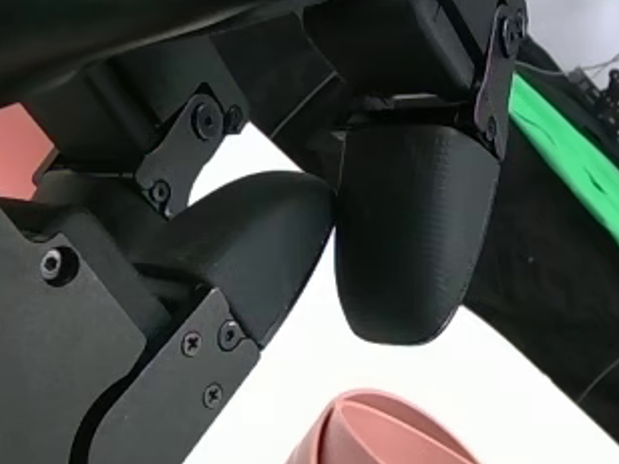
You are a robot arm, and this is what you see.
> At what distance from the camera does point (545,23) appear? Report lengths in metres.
1.769
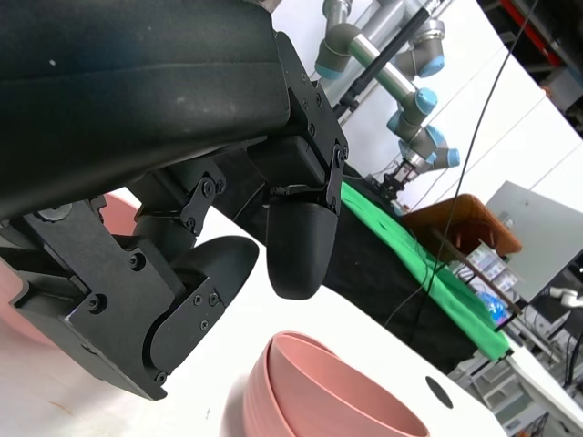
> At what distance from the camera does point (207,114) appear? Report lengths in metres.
0.069
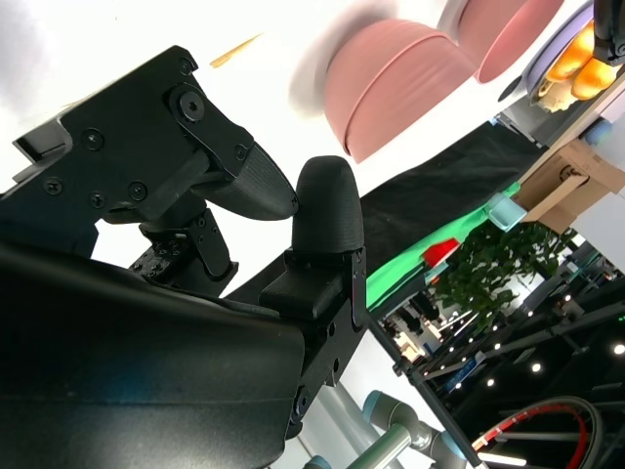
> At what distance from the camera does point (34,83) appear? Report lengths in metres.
0.173
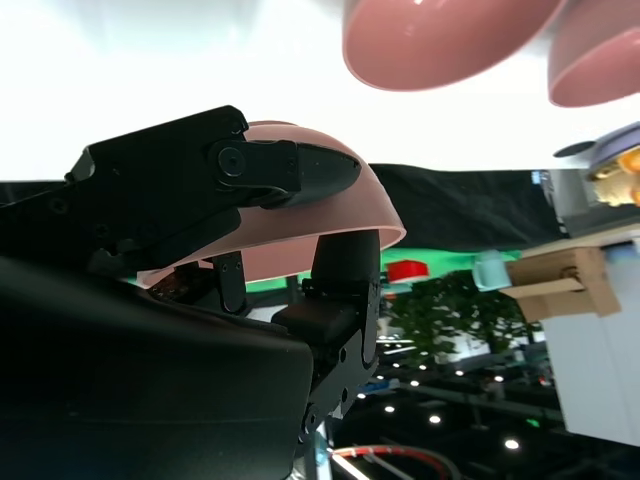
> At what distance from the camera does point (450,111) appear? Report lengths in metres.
0.438
